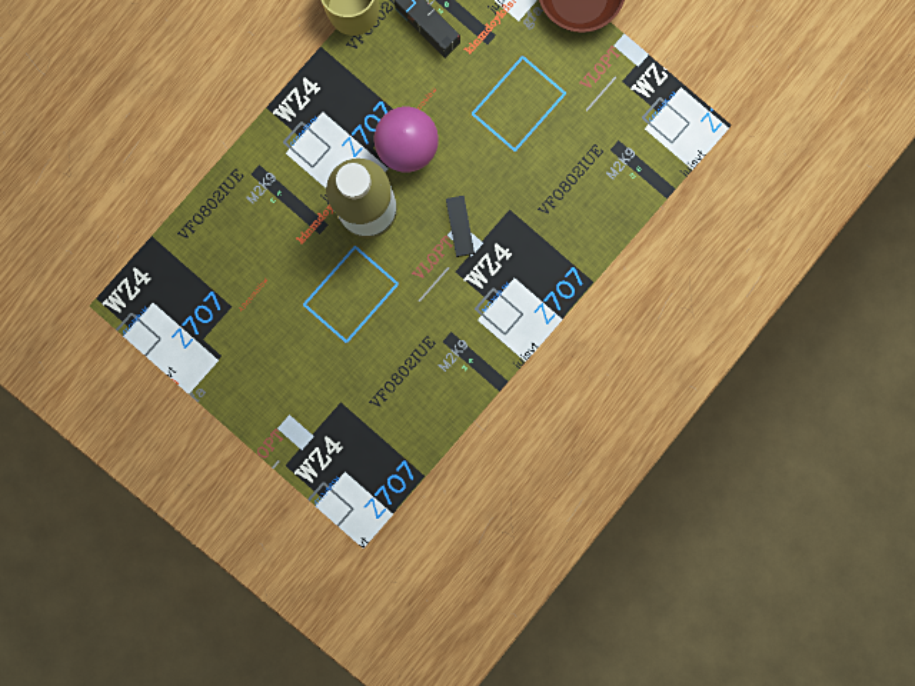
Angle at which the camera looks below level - 87°
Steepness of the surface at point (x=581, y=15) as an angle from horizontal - 1°
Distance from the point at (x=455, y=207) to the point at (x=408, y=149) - 9cm
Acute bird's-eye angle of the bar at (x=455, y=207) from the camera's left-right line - 80°
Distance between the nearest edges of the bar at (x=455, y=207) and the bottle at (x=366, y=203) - 5cm
